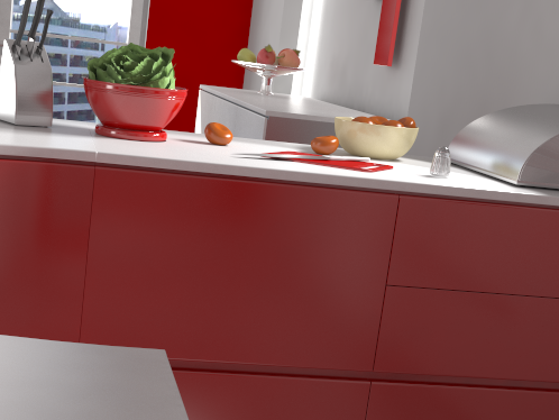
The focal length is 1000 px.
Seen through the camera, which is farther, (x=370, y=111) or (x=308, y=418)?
(x=370, y=111)

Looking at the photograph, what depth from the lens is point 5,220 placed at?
5.93 ft

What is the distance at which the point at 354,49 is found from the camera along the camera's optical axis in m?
5.14

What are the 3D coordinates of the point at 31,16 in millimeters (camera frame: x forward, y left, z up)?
(6569, 1640, 1282)

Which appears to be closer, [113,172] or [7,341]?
[7,341]

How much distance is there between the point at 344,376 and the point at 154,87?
0.72 m

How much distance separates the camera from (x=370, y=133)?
2328 mm

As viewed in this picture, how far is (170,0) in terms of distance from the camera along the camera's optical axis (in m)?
6.63

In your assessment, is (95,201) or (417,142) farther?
(417,142)

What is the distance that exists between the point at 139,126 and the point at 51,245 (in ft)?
1.27

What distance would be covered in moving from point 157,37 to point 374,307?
4.92 metres

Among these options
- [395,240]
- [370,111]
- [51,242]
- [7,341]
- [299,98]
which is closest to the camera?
[7,341]

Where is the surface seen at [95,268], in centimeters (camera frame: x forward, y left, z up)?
(188, 35, -11)

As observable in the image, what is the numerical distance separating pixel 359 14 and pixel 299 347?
337 centimetres

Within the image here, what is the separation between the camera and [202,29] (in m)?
6.70

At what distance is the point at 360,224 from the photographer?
198cm

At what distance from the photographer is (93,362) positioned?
659mm

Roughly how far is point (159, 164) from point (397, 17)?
2741 millimetres

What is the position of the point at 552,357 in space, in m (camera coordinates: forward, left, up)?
(2.13, -0.58, -0.31)

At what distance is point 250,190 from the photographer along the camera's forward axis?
192 cm

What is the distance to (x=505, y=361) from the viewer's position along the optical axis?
6.91 ft

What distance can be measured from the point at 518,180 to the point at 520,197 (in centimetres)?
10

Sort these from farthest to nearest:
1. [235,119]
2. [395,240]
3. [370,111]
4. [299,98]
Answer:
[299,98]
[370,111]
[235,119]
[395,240]
